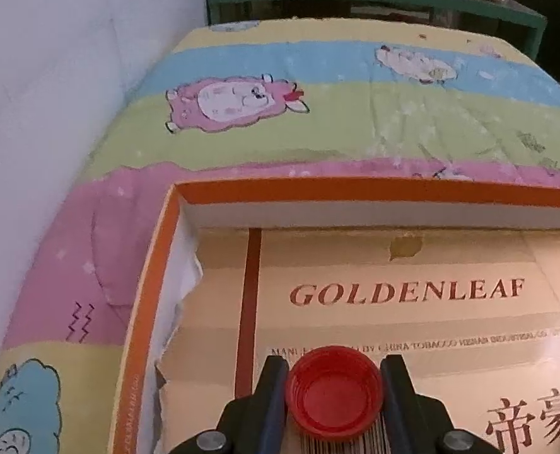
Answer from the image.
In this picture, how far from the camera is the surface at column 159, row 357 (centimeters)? It's 13.9 centimeters away.
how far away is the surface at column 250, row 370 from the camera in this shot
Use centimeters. 13.8 centimeters or so.
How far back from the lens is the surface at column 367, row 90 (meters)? The depth is 0.317 meters.
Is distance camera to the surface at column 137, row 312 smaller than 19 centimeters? Yes.
